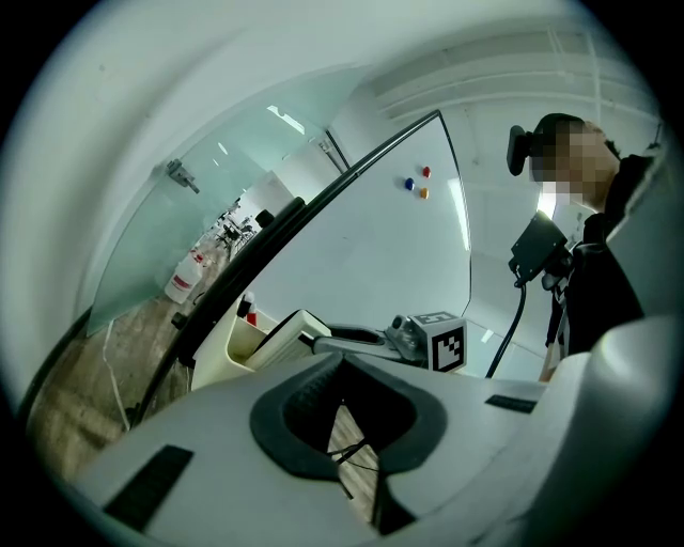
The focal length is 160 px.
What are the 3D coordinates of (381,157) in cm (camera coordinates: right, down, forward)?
(7.8, -22.9, 27.5)

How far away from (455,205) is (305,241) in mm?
575

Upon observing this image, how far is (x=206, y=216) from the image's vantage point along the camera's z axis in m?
0.916

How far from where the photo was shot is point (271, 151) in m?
1.001

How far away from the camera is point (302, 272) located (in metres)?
0.258

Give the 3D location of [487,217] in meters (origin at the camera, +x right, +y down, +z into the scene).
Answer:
(2.362, -0.899, 2.002)

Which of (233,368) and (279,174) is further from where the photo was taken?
(279,174)

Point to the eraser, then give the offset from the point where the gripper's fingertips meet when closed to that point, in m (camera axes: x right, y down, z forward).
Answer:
(286,332), offset (-0.070, 0.015, 0.062)

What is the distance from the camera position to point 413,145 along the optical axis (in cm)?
31.4

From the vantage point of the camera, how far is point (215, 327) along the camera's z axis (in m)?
0.192

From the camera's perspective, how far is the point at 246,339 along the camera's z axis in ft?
0.588

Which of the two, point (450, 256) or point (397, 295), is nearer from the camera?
point (397, 295)

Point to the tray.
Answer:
(230, 347)

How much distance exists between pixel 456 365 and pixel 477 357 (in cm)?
346.6

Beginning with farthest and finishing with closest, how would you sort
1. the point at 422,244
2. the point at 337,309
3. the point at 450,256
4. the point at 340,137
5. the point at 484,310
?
the point at 484,310, the point at 340,137, the point at 450,256, the point at 422,244, the point at 337,309

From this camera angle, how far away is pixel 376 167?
0.278m

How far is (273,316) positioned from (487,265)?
382.2 cm

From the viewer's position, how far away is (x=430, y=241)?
1.457ft

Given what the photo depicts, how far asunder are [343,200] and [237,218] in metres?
3.336
